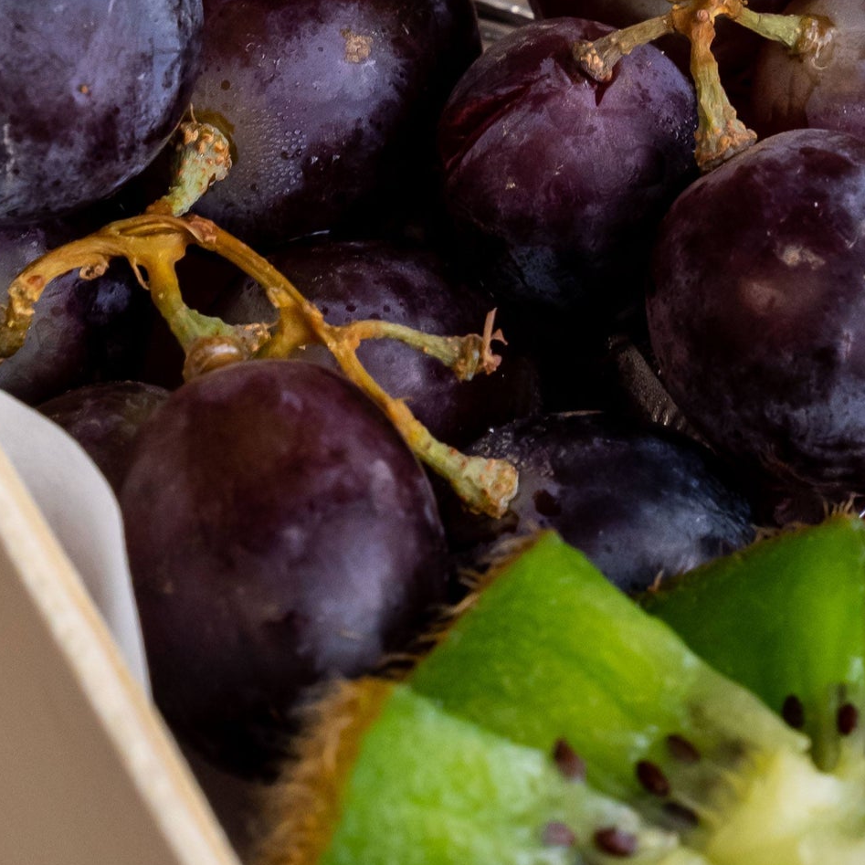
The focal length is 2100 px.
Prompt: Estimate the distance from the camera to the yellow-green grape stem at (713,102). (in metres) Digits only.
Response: 0.142

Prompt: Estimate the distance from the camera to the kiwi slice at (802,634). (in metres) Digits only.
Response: 0.124

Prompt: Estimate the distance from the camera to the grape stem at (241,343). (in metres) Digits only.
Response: 0.136

